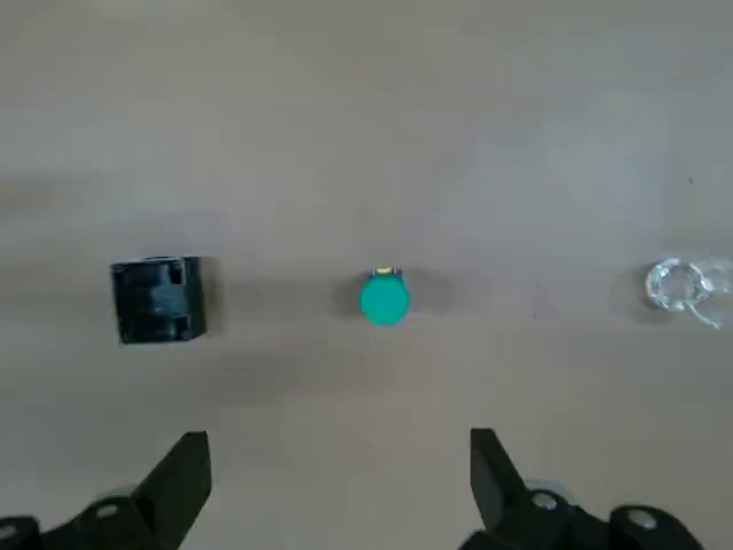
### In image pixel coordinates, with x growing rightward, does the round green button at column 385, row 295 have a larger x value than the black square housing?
yes

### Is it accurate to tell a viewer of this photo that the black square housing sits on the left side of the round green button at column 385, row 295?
yes

